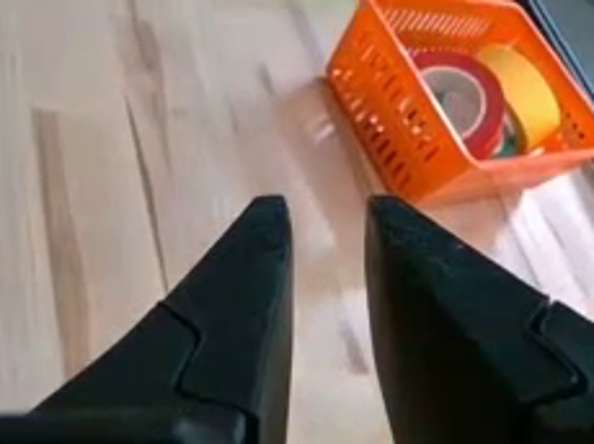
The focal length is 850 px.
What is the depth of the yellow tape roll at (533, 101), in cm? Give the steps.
Physical size ~ 5.7 cm
Opposite edges: (500, 47), (549, 139)
Apparent size = sqrt((549 - 500)**2 + (139 - 47)**2) = 104 px
Depth = focal length * physical size / apparent size = 850 * 5.7 / 104 = 46.6 cm
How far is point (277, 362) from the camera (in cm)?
7.2
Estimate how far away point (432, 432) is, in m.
0.08
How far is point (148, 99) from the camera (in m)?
0.37
